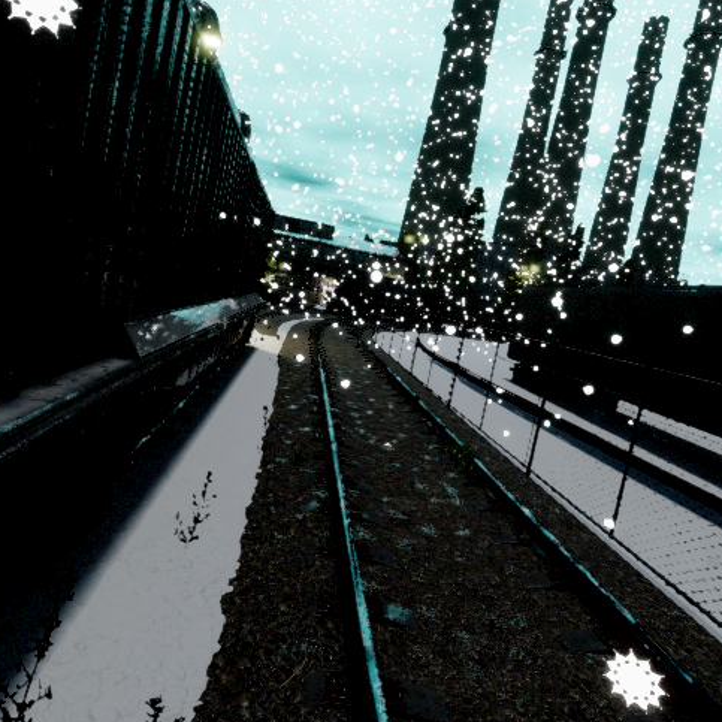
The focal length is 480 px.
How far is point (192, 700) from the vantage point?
2.66 m

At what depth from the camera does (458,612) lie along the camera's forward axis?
3.83 m

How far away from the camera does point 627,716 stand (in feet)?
10.4

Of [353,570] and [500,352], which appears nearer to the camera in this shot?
[353,570]

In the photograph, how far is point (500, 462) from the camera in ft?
26.6

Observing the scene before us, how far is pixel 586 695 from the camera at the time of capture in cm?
328

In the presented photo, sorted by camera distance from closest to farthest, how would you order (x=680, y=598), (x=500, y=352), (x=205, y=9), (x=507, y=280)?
(x=680, y=598)
(x=205, y=9)
(x=500, y=352)
(x=507, y=280)

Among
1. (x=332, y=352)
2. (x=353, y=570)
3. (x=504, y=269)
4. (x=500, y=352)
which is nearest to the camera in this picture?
(x=353, y=570)

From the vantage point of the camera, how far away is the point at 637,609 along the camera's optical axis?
14.6 feet

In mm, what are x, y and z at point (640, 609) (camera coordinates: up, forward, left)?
(-2136, 4482, -2418)

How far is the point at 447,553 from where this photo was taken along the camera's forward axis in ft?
15.3

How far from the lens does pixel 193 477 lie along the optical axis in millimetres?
4954

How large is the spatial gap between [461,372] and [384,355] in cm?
317

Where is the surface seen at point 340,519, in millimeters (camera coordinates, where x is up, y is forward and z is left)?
(-1463, 4602, 204)

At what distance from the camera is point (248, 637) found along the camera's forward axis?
315cm

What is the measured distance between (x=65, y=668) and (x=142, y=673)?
1.27 ft

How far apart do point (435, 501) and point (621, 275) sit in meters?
76.6

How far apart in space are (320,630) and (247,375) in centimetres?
747

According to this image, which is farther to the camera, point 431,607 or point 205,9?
point 205,9

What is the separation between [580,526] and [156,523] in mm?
4990

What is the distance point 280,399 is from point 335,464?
3760 millimetres

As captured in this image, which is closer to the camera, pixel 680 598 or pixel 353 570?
pixel 353 570

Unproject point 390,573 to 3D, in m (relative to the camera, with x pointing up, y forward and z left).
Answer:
(-1.73, 4.12, -0.24)
